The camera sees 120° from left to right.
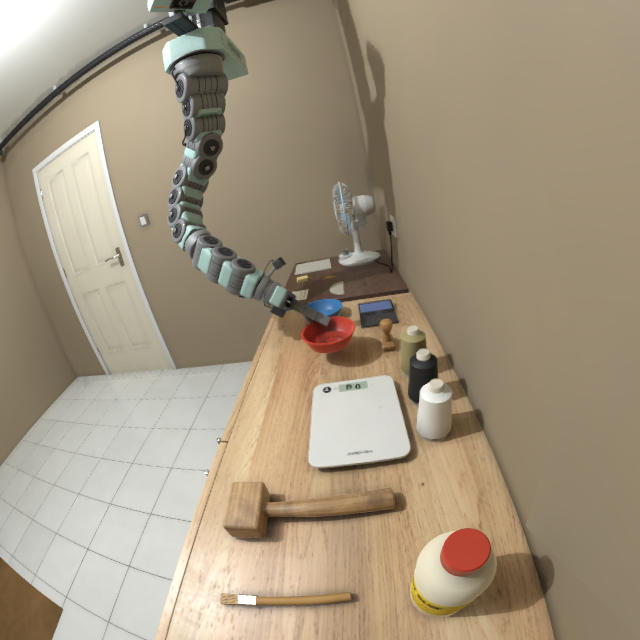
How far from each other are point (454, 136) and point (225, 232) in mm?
1638

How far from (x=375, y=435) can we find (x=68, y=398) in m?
3.020

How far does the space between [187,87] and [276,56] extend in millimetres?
1094

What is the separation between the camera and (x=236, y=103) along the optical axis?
141.8 centimetres

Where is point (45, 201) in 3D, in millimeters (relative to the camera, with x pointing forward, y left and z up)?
(1664, 2290, 989)

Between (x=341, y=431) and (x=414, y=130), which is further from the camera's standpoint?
(x=414, y=130)

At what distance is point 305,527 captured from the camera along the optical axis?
0.370 meters

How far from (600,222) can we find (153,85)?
225.0 centimetres

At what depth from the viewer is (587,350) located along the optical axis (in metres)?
0.188

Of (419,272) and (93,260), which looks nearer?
(419,272)

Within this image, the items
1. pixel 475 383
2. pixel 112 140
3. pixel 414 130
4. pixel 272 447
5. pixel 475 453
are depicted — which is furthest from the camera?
pixel 112 140

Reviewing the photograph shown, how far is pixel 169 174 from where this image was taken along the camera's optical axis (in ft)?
5.306

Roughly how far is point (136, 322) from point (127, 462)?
3.758ft

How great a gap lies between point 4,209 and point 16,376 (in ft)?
5.084

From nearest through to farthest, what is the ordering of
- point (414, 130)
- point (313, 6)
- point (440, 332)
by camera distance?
1. point (414, 130)
2. point (440, 332)
3. point (313, 6)

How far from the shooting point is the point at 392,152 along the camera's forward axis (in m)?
0.867

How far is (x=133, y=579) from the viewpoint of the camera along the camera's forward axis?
764 millimetres

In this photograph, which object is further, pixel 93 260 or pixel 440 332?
pixel 93 260

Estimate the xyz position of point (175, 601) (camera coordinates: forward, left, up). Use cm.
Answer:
(26.1, 20.3, -39.5)

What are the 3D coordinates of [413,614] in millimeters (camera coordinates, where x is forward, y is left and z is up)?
(225, -110, -345)

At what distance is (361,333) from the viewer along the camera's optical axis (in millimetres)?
843

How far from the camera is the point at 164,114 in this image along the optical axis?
143.2cm

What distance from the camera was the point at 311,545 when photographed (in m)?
0.342
